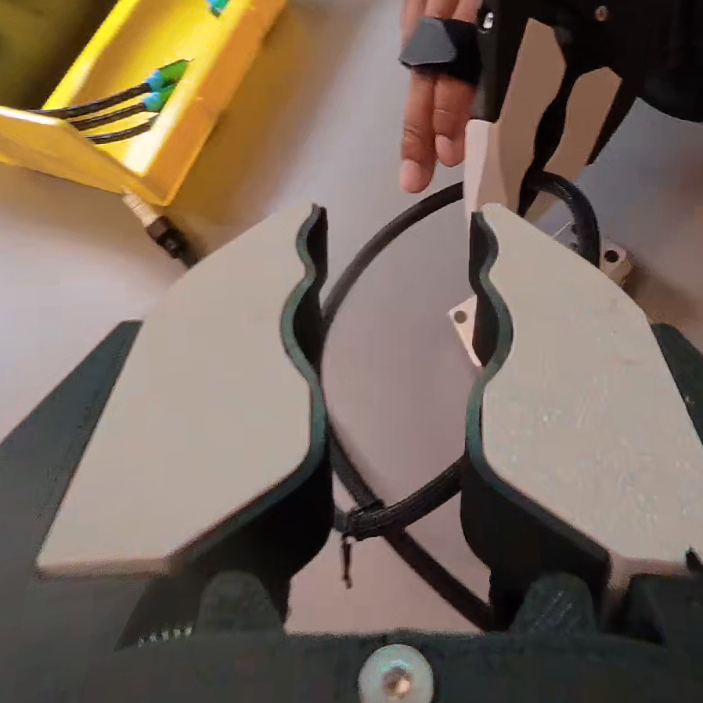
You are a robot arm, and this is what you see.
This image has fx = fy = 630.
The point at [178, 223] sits 15.8 in from the camera.
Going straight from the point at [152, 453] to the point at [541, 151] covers 8.8 in.
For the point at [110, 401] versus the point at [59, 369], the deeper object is the point at [59, 369].
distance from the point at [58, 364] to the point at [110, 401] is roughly 13.3 in
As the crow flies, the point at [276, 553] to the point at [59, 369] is 13.9 in.
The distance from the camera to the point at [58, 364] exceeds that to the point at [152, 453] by 12.4 in.
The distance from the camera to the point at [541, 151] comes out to 9.9 in.
